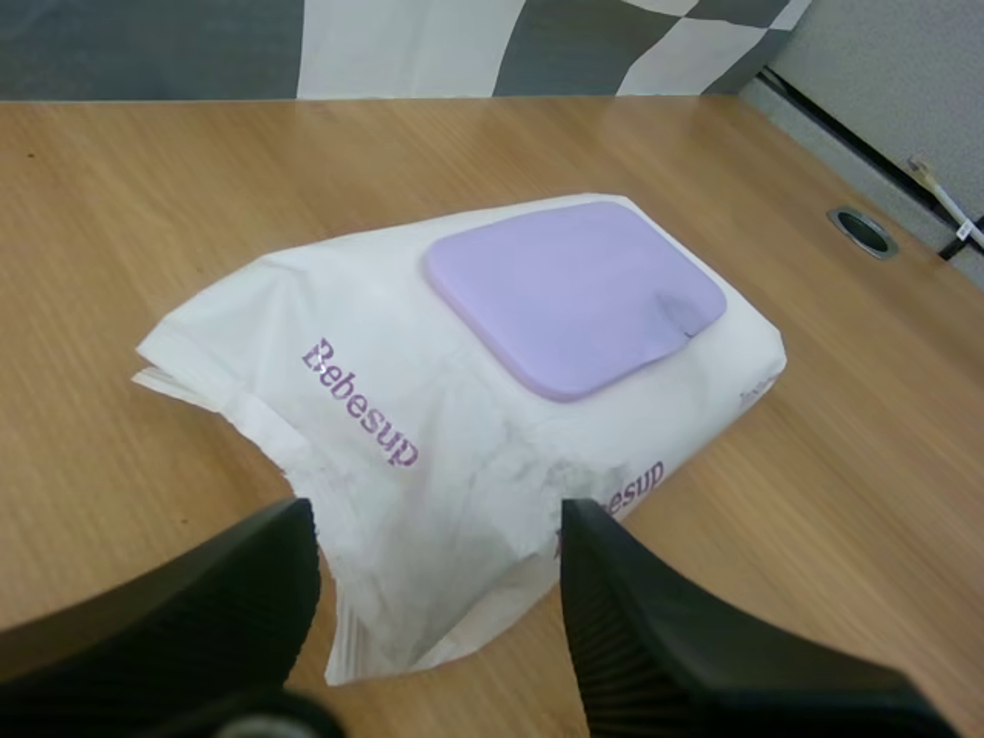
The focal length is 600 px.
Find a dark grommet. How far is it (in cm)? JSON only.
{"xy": [863, 231], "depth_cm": 53.0}
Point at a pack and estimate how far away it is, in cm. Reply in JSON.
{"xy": [386, 429], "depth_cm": 14.8}
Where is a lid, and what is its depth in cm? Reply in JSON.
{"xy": [578, 291], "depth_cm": 18.1}
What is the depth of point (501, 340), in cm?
15.8
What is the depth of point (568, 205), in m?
0.217
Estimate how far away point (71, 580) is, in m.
0.152
